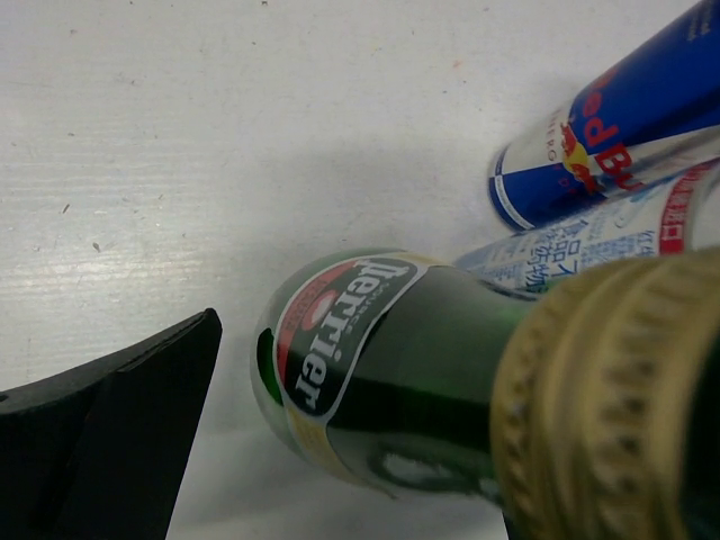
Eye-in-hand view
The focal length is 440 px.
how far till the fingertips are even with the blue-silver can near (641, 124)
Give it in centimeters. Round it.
5 cm
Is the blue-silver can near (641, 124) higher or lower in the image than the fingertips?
Higher
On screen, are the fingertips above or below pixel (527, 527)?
Above
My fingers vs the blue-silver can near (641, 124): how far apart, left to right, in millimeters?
Right: 96 mm
